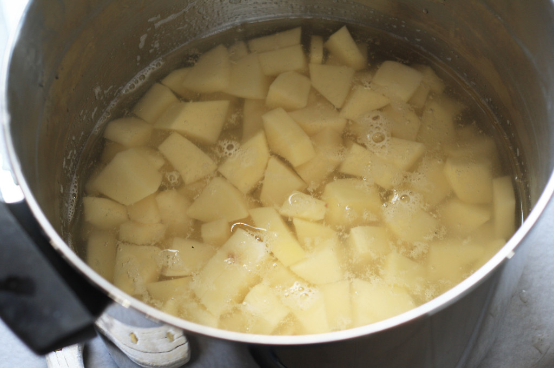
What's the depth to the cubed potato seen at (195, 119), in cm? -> Around 35.5 cm.
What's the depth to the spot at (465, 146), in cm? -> Around 35.2 cm.
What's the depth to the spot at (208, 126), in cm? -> Around 35.5 cm.
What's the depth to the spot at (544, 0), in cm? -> Around 28.1 cm.
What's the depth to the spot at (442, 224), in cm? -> Around 32.9 cm.
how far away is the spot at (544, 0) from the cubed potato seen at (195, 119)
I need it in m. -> Around 0.164 m.
